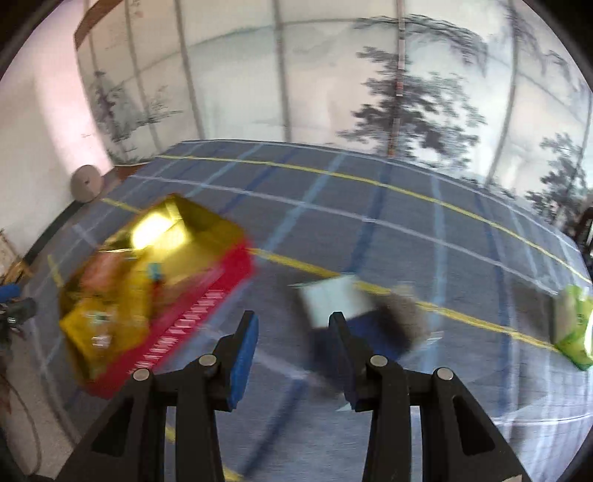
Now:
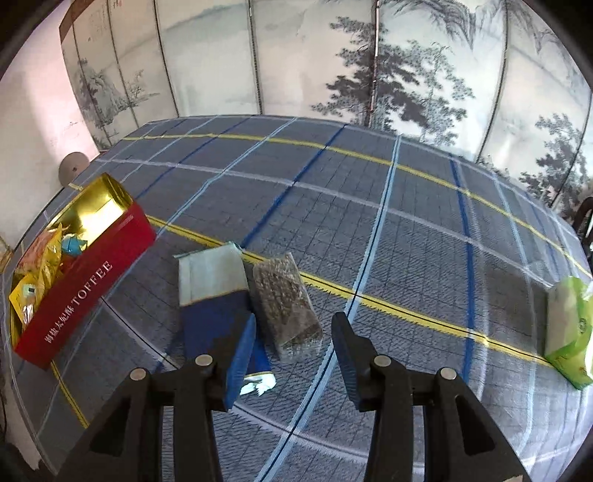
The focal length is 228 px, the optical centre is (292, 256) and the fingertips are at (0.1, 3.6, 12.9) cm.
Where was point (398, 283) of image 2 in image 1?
[462, 298]
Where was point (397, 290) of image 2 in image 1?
[462, 303]
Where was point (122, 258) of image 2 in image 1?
[229, 286]
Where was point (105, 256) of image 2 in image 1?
[214, 285]
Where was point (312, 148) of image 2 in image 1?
[372, 185]
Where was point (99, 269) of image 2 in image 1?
[203, 297]
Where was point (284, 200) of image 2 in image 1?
[368, 234]
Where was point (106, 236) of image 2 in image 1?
[215, 266]
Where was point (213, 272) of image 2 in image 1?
[343, 298]
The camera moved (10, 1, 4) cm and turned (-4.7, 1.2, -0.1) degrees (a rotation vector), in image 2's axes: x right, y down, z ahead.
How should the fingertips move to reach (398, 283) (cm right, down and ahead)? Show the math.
Same point in image 1: (462, 298)
Lens distortion: too large to triangulate
Depth by eye ≈ 16.8 cm
Right of the camera ≈ 8.6 cm
Down from the camera ≈ 2.2 cm
From the fingertips = (right, down, depth) − fingertips = (8.6, 2.2, 16.8) − (0.1, 3.6, 12.9) = (8.5, -1.4, 3.9) cm
Between the fingers? no
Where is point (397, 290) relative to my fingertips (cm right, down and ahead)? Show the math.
Same point in image 1: (462, 303)
Lens distortion: too large to triangulate
Depth by eye ≈ 16.5 cm
Right of the camera ≈ 8.3 cm
Down from the camera ≈ 2.7 cm
From the fingertips = (right, down, depth) − fingertips = (8.3, 2.7, 16.5) − (0.1, 3.6, 12.9) = (8.2, -0.9, 3.6) cm
Between the fingers? no
